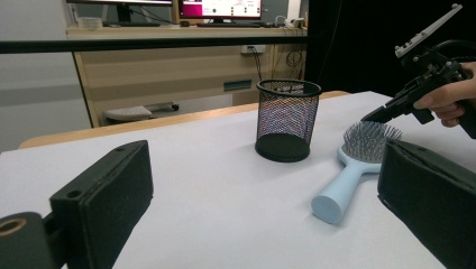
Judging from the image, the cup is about one hundred twenty-six millimetres long.
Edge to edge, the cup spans seventy-eight millimetres.
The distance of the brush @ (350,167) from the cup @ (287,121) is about ninety-four millimetres.
